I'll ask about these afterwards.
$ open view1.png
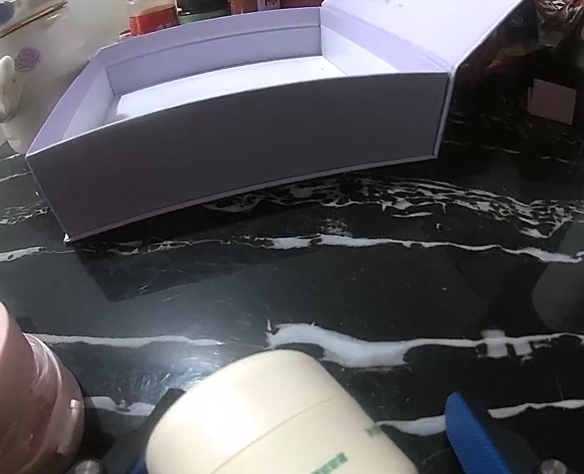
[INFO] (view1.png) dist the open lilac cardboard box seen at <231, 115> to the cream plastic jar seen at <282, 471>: 15cm.
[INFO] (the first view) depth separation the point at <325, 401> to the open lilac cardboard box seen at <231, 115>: 9cm.
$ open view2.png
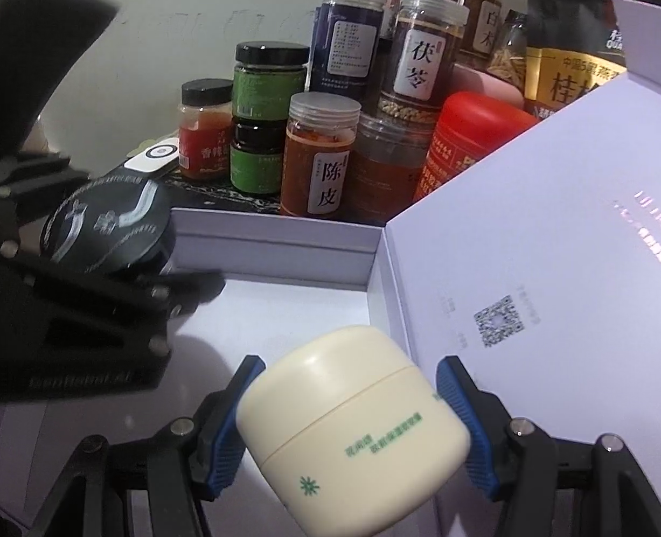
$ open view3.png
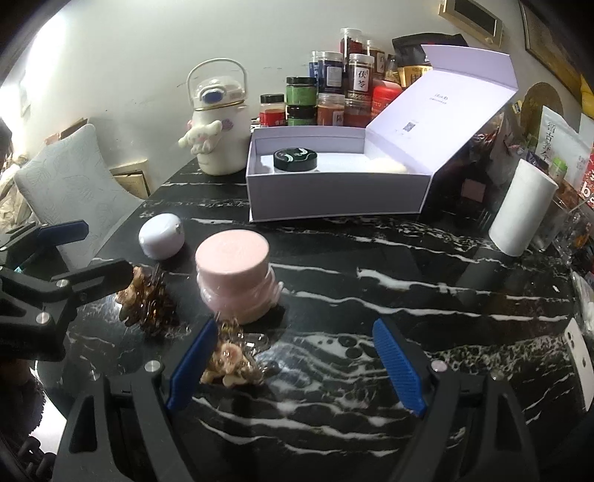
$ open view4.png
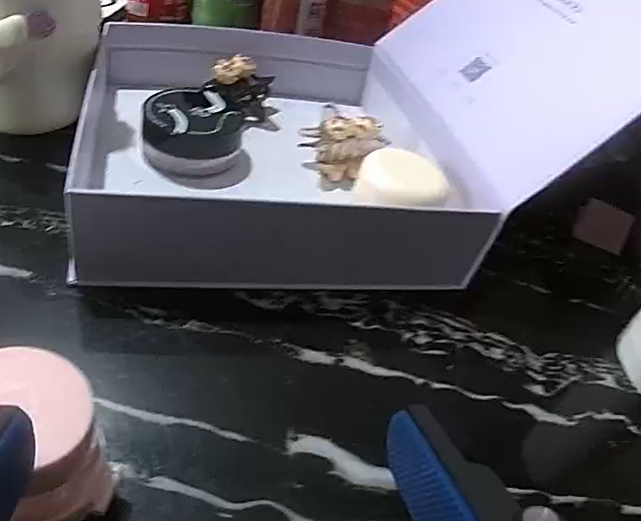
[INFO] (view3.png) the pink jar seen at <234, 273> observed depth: 13cm.
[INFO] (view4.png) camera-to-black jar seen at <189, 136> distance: 30cm.
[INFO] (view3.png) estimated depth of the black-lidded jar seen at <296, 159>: 30cm.
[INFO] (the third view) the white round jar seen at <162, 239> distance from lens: 19cm.
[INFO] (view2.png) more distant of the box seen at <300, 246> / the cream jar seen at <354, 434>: The box.
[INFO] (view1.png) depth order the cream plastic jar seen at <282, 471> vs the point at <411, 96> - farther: The point at <411, 96>.
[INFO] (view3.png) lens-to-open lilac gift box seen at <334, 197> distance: 25cm.
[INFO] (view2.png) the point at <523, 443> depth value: 6cm.
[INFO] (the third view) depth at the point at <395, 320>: 17cm.
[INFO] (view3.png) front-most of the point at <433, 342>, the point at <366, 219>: The point at <433, 342>.
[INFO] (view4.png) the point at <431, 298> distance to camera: 31cm.
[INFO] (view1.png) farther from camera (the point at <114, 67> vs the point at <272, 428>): The point at <114, 67>.
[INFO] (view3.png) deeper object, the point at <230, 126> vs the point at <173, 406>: The point at <230, 126>.
